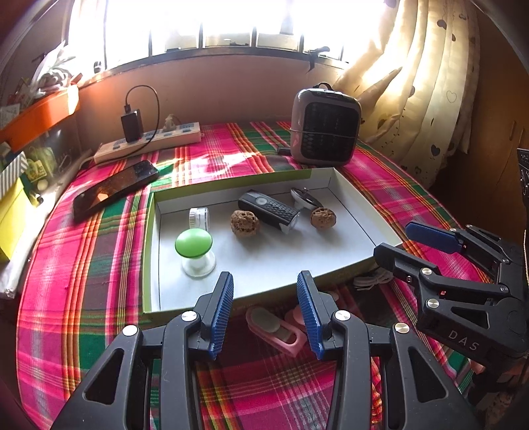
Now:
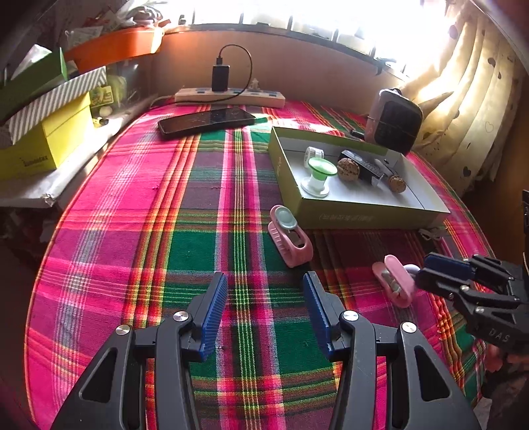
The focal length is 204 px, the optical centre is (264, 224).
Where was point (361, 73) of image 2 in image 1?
[291, 74]
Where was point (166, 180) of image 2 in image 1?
[73, 277]
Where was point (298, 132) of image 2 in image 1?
[183, 189]
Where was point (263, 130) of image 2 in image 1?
[164, 186]
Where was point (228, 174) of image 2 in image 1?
[117, 263]
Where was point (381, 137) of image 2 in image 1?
[311, 150]
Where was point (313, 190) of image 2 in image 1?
[192, 269]
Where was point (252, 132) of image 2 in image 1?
[151, 193]
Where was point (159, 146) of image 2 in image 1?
[71, 233]
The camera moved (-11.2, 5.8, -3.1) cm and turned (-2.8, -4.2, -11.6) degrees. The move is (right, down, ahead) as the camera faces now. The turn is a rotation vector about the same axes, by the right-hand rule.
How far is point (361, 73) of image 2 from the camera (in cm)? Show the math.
Same point in image 1: (291, 74)
Lens distortion: too large to triangulate
Depth by eye ~ 45.6 cm
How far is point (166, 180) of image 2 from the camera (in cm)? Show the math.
Same point in image 1: (73, 277)
Lens distortion: too large to triangulate
Depth by eye ~ 20.2 cm
